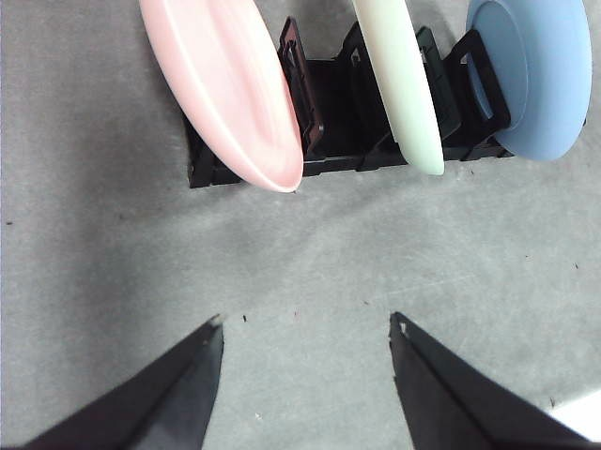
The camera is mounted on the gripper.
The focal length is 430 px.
### Depth comparison between the blue plate @ (539, 76) and the green plate @ (400, 76): which is farther?
1: the blue plate 2: the green plate
1

### Which is closest to the camera between point (116, 21) and the pink plate @ (224, 85)?
1: point (116, 21) 2: the pink plate @ (224, 85)
2

### Along the viewing direction, how far away is point (537, 284)?
1: 83.6 cm 2: 45.8 cm
2

